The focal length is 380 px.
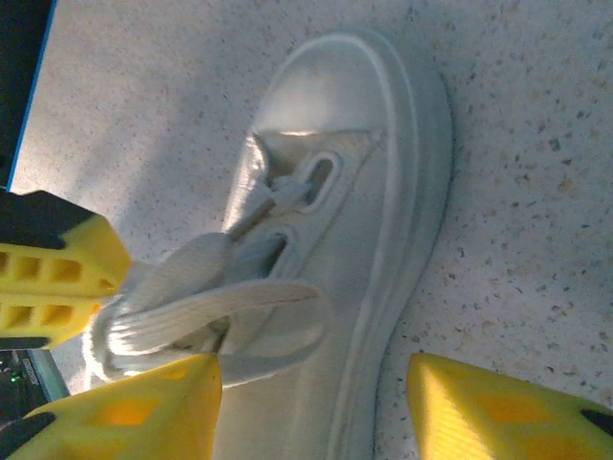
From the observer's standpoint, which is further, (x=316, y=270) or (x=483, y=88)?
(x=483, y=88)

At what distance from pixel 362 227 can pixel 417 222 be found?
0.023 meters

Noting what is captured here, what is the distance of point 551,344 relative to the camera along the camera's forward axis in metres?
0.133

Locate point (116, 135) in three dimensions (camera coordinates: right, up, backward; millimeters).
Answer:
(-181, 93, -352)

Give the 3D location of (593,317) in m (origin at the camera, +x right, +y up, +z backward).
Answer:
(0.097, -0.029, -0.126)

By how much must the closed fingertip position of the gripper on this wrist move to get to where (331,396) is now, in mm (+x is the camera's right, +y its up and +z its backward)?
(7, -23, -40)

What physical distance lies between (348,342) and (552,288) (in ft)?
0.250

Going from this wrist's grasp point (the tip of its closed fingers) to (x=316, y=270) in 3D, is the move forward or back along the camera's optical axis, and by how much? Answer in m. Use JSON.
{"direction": "forward", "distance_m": 0.036}

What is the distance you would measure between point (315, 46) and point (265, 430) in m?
0.142

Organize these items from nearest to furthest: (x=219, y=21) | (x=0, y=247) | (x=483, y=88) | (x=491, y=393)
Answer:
(x=491, y=393) < (x=0, y=247) < (x=483, y=88) < (x=219, y=21)

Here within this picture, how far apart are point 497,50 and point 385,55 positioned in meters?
0.054

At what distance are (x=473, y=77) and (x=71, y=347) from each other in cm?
41.7

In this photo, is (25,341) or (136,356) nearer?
(136,356)

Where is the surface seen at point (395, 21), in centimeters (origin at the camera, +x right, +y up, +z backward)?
(4.3, 10.4, -18.2)

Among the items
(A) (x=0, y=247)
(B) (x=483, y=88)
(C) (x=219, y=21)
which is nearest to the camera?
(A) (x=0, y=247)

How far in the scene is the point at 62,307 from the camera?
152mm

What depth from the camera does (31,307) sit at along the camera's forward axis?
14.7 centimetres

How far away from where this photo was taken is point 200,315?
0.111 m

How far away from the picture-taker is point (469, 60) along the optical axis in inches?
6.24

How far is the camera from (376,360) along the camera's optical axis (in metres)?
0.159

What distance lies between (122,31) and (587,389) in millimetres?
445

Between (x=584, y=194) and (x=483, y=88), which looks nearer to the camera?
(x=584, y=194)

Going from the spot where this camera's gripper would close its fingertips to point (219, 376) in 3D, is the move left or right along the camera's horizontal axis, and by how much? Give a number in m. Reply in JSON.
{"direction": "left", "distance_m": 0.024}

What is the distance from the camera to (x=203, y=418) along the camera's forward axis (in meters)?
0.081

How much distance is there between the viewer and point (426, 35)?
172 millimetres

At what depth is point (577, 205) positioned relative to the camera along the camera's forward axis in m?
0.131

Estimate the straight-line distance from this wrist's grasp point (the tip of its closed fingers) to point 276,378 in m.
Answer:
0.037
